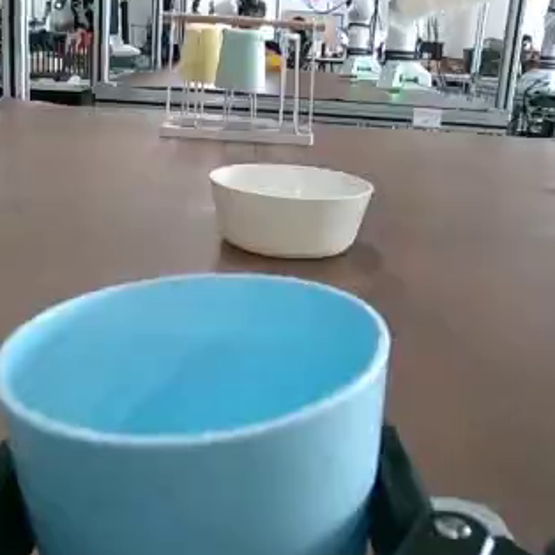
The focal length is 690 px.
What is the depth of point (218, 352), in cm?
16.0
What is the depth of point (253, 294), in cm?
15.9
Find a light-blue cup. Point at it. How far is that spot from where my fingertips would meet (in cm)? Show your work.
Where the fingertips would meet: at (210, 446), depth ≈ 15.6 cm
Light-blue cup: at (195, 416), depth ≈ 16.1 cm
Forward = object depth - fingertip depth = 16.1 - 15.6 = 0.5 cm
Right of the fingertips ≈ -0.4 cm
Down from the fingertips ≈ -0.5 cm
Distance = sqrt(forward^2 + right^2 + down^2) = sqrt(0.5^2 + (-0.4)^2 + (-0.5)^2) = 0.8 cm
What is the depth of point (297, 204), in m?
0.453
